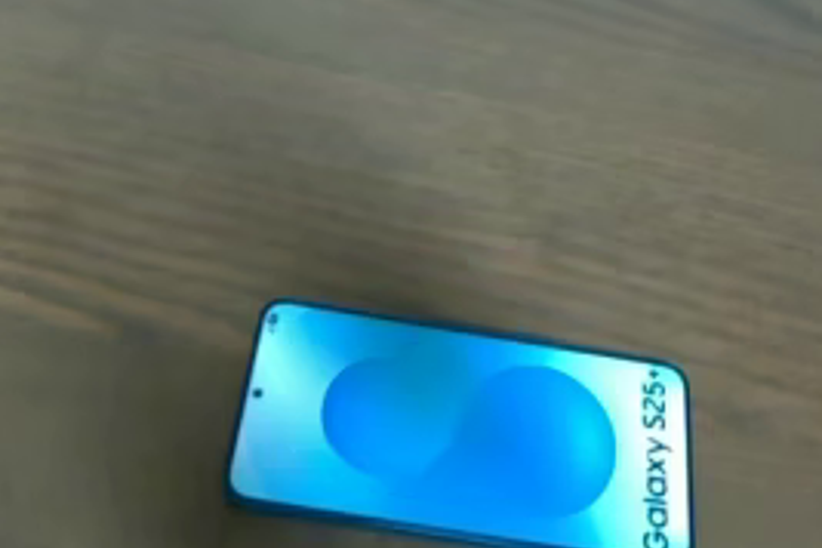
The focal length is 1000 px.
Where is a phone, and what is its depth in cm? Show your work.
Position in the image: (435, 429)
Opposite edges: (246, 400), (687, 470)
Apparent size = sqrt((687 - 246)**2 + (470 - 400)**2) = 447 px
Physical size ~ 15.4 cm
Depth = focal length * physical size / apparent size = 1000 * 15.4 / 447 = 34.5 cm
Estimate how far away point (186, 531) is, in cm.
31.7
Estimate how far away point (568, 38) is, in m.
0.468
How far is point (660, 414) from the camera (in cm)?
35.7
